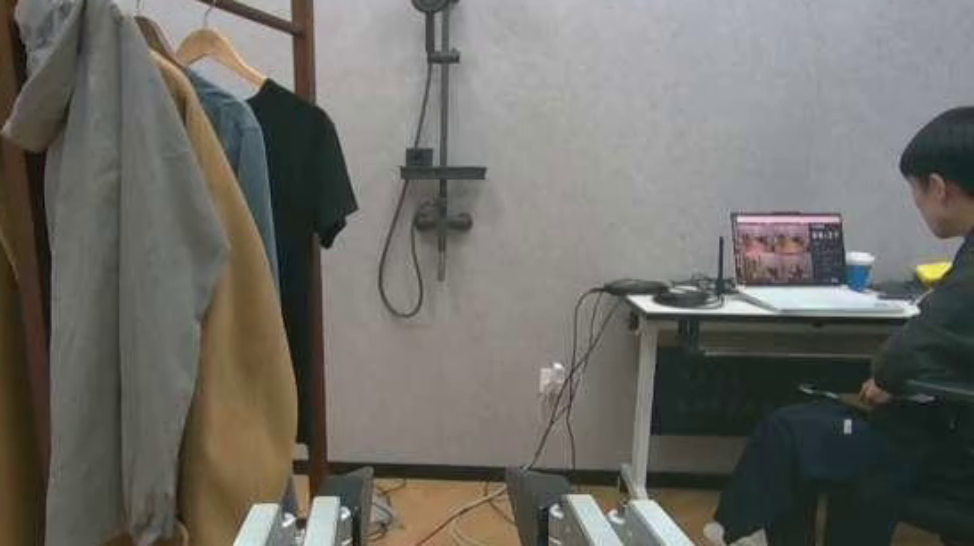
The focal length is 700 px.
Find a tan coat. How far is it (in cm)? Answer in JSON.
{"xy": [244, 409], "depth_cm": 86.9}
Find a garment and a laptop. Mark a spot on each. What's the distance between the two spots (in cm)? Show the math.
Garment: at (137, 240), depth ≈ 72.7 cm
Laptop: at (789, 255), depth ≈ 208.4 cm
Offset across the image ≈ 142.8 cm
Depth offset = 208.4 - 72.7 = 135.7 cm
Total distance = sqrt(offset across the image^2 + depth offset^2) = sqrt(142.8^2 + 135.7^2) = 197.0 cm
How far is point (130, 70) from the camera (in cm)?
71.5
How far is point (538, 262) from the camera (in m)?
2.383
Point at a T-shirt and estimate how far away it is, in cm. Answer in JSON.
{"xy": [310, 189], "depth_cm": 125.2}
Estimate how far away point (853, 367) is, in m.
2.066
